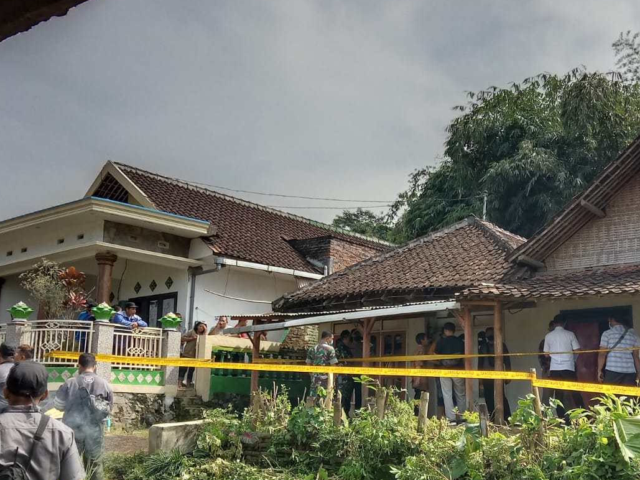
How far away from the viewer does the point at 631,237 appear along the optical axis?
39.4 ft

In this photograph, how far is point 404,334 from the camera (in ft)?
51.0

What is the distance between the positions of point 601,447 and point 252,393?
5.42 meters

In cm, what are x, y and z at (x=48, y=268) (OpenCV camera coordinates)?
(-675, 73, 1828)

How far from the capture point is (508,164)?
23.1 meters

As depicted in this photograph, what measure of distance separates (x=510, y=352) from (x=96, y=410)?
338 inches

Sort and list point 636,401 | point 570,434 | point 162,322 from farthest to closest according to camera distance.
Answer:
point 162,322 > point 636,401 > point 570,434

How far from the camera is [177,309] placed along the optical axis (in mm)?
18154

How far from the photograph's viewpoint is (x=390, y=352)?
15789 millimetres

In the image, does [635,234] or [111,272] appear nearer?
[635,234]

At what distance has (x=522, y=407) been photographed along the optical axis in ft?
23.2

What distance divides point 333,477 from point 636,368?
16.8 feet

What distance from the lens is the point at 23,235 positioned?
64.3 feet

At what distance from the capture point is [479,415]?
306 inches

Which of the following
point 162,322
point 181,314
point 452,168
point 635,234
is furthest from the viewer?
point 452,168

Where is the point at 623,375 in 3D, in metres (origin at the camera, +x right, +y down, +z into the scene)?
(4.56, 2.04, 10.28)

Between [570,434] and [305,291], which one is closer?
[570,434]

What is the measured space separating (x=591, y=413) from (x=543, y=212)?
17.1 metres

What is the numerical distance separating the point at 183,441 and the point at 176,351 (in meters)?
5.50

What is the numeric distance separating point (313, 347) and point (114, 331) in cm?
458

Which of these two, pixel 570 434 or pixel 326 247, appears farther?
pixel 326 247

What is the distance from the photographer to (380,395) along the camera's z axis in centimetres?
835

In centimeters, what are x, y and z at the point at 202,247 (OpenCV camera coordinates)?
(-291, 21, 1800)
